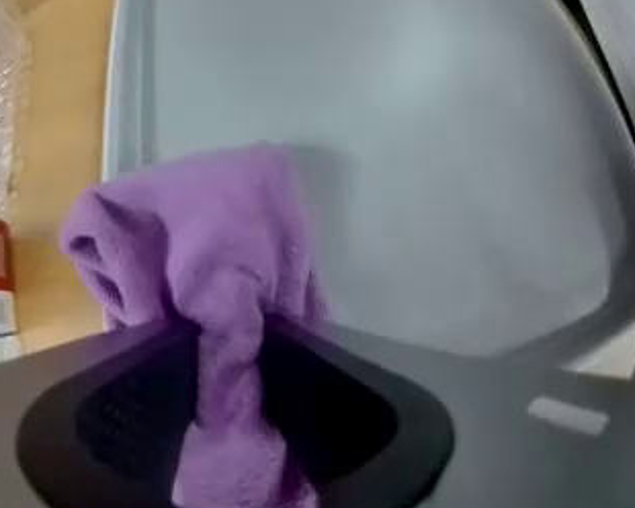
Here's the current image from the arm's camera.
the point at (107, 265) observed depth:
0.088 metres
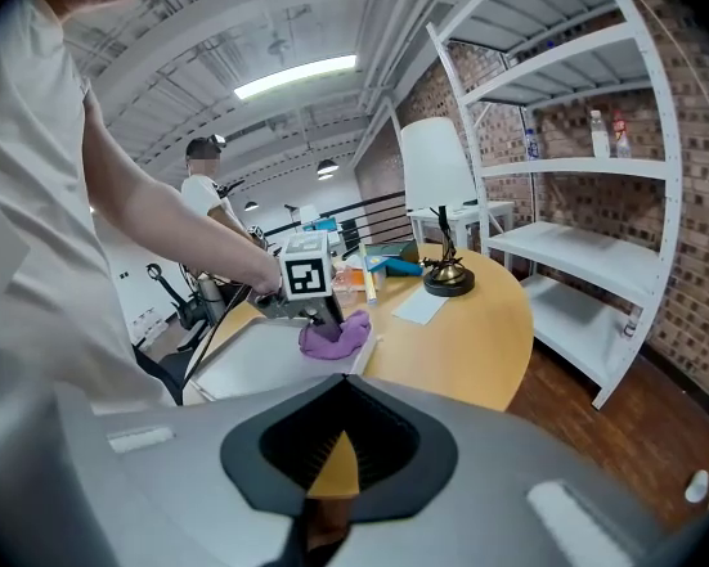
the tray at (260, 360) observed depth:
0.372 metres
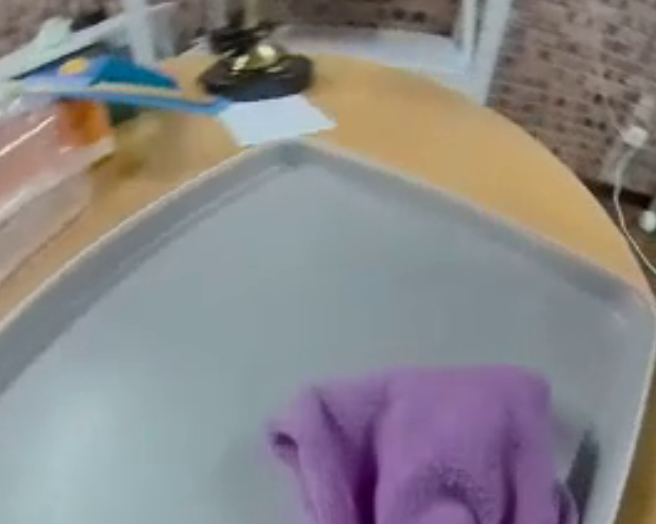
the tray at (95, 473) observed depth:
0.119 metres
